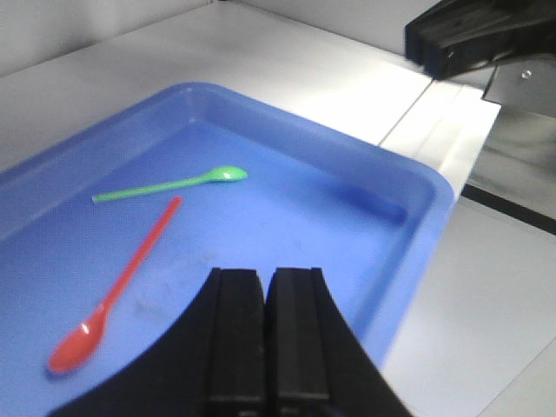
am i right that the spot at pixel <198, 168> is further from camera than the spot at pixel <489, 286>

No

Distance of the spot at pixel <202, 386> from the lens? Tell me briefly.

Looks like 6.8 cm.

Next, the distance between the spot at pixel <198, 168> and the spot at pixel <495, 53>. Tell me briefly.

About 22.4 cm, straight-line.

